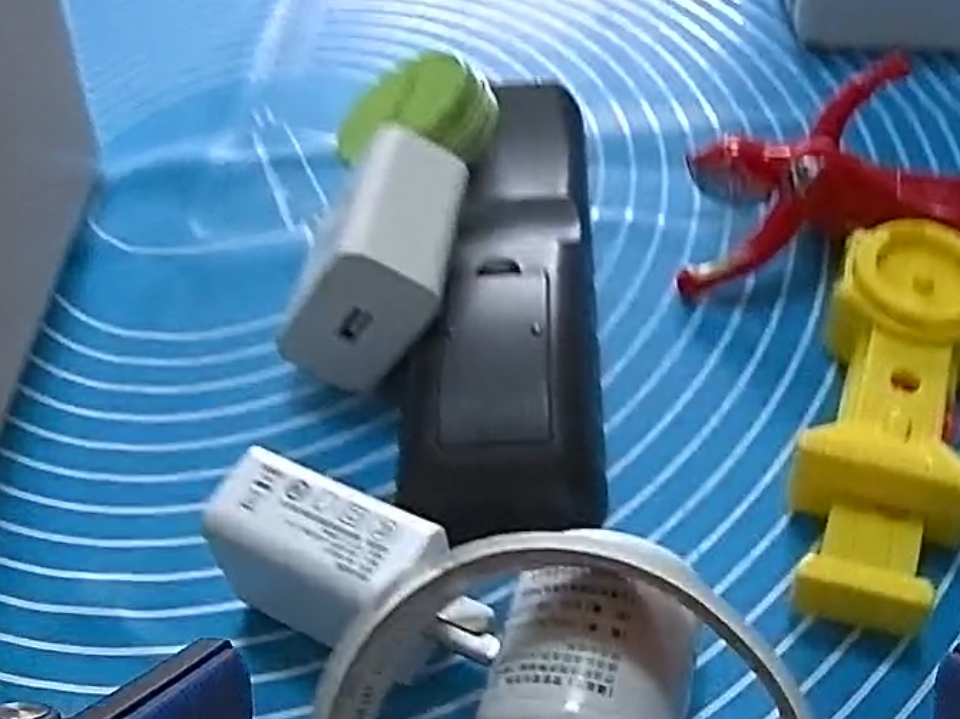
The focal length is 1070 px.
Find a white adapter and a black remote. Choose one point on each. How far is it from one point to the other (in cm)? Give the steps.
White adapter: pixel (378, 261), depth ≈ 23.7 cm
Black remote: pixel (507, 318), depth ≈ 25.6 cm
Difference in the image plane ≈ 3.0 cm
Depth difference = 25.6 − 23.7 = 1.9 cm
Distance = √(difference in the image plane² + depth difference²) = √(3.0² + 1.9²) = 3.6 cm
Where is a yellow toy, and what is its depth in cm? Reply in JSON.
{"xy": [901, 404], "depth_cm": 24.0}
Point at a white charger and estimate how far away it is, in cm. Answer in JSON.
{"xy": [321, 540], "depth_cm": 19.8}
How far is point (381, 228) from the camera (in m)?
0.242
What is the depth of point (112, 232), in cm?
31.0
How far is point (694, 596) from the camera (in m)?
0.171
